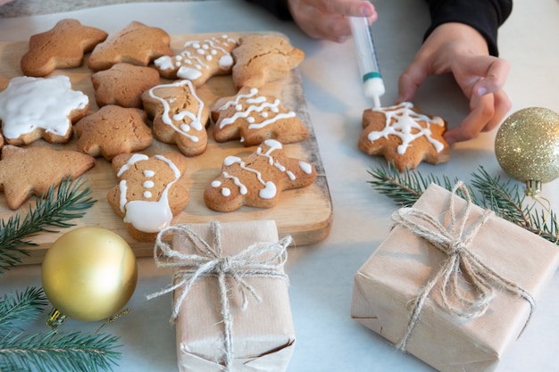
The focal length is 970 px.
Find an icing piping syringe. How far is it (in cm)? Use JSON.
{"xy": [367, 59], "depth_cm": 78.4}
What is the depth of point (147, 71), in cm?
76.1
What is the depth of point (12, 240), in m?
0.632
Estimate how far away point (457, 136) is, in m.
0.748
